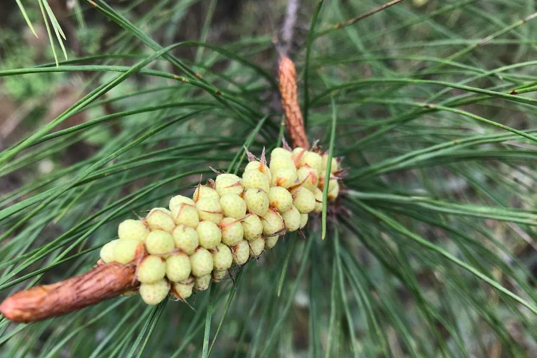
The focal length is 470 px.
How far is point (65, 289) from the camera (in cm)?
8.7
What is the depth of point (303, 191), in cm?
11.7
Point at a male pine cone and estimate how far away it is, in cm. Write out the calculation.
Pixel: (191, 238)
Edge pixels: (14, 320), (336, 168)
Apparent span = sqrt((336 - 14)^2 + (320 - 168)^2) = 356 px
True span ≈ 7.5 cm
Distance = focal length * true span / apparent span = 470 * 7.5 / 356 = 9.9 cm
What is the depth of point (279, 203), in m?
0.110
